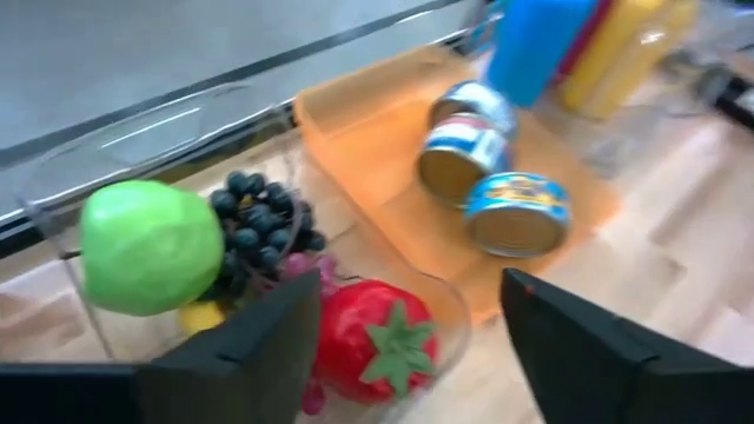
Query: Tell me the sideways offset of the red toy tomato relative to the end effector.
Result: 0.4 in left
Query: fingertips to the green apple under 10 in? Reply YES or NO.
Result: YES
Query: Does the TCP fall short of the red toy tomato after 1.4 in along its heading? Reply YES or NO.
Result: YES
